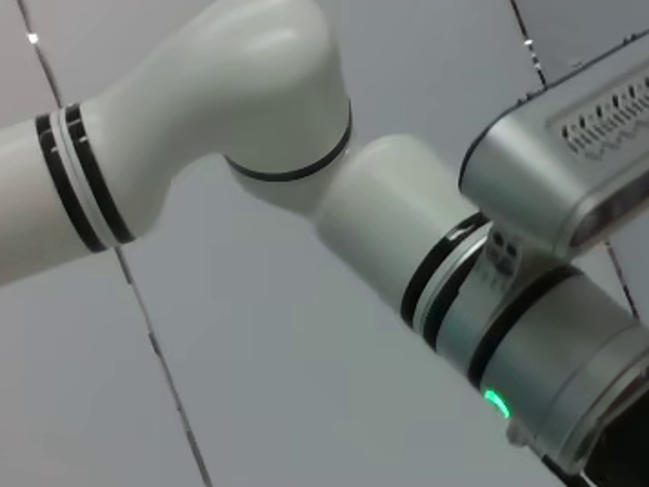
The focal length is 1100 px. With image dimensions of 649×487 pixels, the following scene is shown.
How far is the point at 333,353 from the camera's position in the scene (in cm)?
90.4

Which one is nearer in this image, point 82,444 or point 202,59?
point 202,59

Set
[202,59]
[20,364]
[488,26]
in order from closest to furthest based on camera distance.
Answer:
[202,59] → [20,364] → [488,26]

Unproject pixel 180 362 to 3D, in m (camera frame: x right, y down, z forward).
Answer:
(-0.113, 0.094, 0.880)

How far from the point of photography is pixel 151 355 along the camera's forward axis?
34.50 inches

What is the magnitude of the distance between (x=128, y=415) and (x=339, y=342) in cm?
17.5

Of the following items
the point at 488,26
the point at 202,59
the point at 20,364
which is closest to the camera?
the point at 202,59

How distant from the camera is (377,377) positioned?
0.908 meters

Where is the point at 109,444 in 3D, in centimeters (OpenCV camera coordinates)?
(-16.4, 15.5, 86.2)

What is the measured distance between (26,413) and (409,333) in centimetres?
30.6

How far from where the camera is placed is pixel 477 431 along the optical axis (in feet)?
3.012

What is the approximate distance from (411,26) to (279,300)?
266 mm

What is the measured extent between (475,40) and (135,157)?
572mm

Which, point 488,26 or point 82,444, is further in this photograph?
point 488,26

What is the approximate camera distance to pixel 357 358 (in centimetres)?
90.7

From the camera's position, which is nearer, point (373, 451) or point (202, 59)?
point (202, 59)

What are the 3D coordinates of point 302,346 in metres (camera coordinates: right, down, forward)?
(-0.018, 0.084, 0.900)

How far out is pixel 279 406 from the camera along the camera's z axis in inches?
35.06

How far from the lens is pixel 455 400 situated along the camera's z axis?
0.918m

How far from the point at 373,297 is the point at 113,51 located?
0.287 metres

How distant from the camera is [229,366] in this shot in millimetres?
887

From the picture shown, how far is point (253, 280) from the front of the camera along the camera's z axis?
89.9 cm

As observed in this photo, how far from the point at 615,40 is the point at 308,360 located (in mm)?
355
